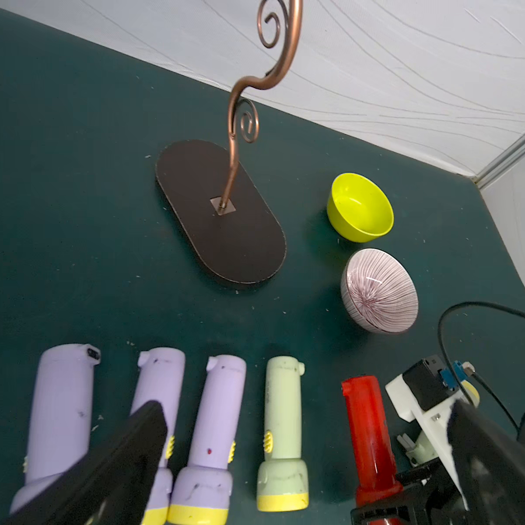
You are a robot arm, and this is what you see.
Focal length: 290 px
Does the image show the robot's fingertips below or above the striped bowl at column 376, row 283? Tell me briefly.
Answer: In the image, the robot's fingertips are below the striped bowl at column 376, row 283.
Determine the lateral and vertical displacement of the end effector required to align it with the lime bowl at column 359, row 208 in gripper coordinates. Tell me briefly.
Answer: Move 9.1 cm right and 7.6 cm down.
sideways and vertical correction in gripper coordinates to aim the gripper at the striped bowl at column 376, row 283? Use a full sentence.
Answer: It's 10.3 cm right and 14.2 cm down in the gripper's frame.
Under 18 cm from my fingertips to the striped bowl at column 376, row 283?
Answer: No.
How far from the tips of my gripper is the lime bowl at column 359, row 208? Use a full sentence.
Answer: Measured at the fingertips, my distance to the lime bowl at column 359, row 208 is 43.6 cm.
